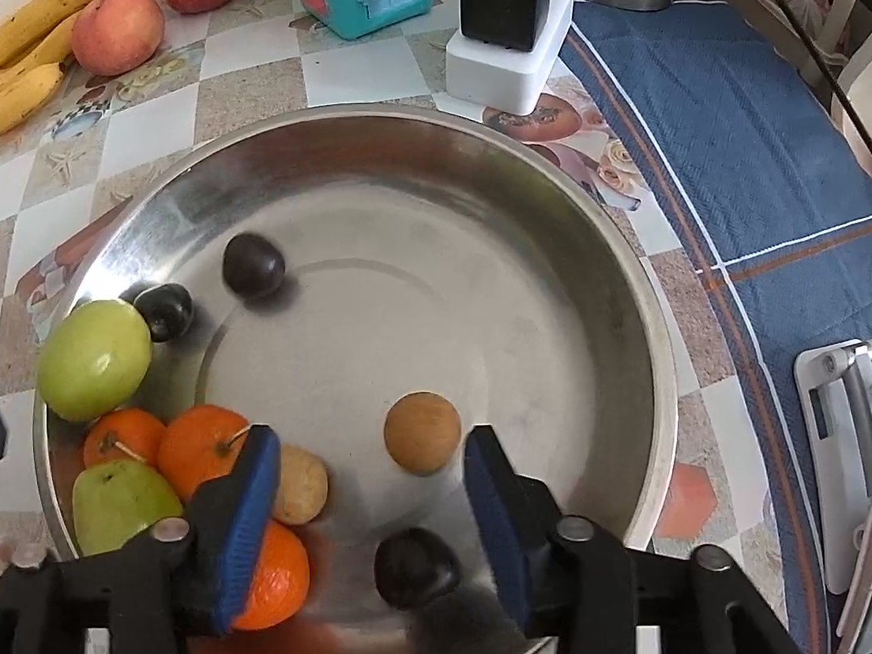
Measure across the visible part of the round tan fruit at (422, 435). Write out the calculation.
True size ≈ 2.9 cm
Opposite edges: (422, 392), (422, 475)
Apparent size = 475 − 392 = 83 px
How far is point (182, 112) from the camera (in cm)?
25.6
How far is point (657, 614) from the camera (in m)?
0.061
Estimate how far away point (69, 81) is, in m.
0.311
